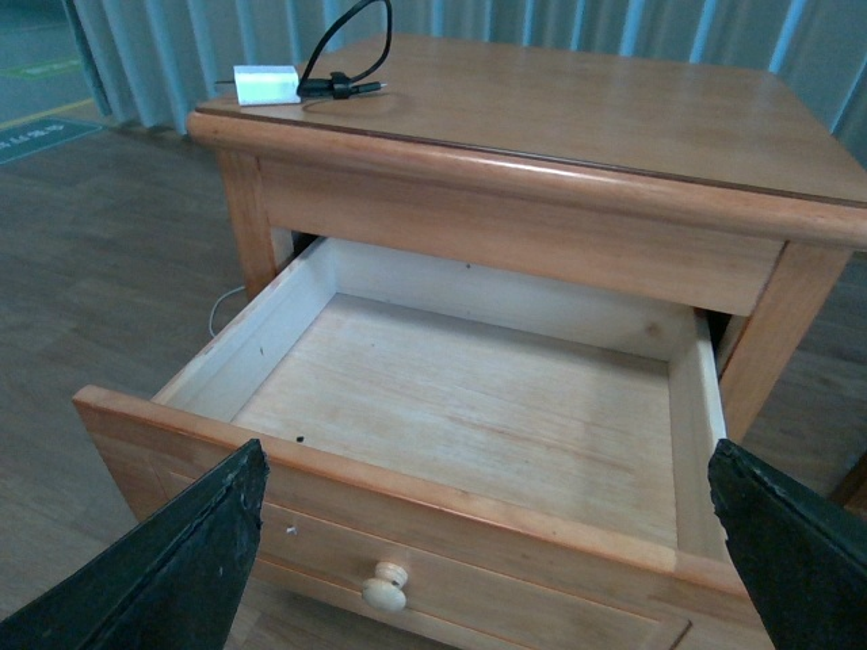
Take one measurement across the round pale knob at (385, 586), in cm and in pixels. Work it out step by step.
Physical size ~ 1.9 cm
Opposite edges: (364, 585), (401, 587)
Apparent size = sqrt((401 - 364)**2 + (587 - 585)**2) = 37 px
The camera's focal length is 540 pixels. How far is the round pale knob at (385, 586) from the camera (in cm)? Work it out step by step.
Distance = focal length * physical size / apparent size = 540 * 1.9 / 37 = 27.7 cm
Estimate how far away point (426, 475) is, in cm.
38.3
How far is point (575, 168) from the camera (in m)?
0.34
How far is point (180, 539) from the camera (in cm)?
7.2
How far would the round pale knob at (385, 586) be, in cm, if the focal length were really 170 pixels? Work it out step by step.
Distance = focal length * physical size / apparent size = 170 * 1.9 / 37 = 8.7 cm
